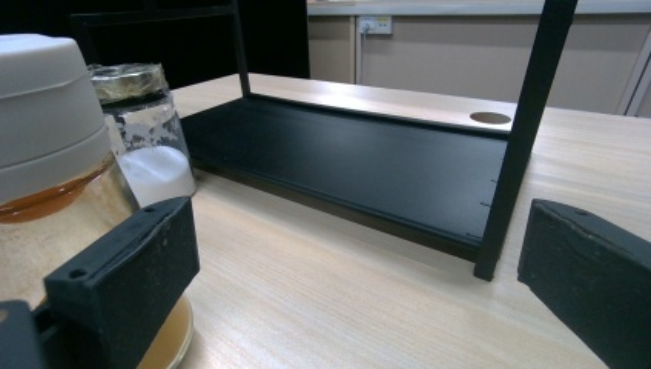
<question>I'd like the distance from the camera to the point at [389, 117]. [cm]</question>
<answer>39.9 centimeters</answer>
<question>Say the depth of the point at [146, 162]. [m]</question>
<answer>0.239 meters</answer>
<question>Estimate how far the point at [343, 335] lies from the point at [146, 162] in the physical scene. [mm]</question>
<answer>182 millimeters</answer>
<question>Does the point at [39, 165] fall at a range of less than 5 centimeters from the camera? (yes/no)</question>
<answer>no</answer>
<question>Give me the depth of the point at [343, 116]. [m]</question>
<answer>0.416 meters</answer>
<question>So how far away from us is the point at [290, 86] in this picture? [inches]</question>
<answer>24.0 inches</answer>
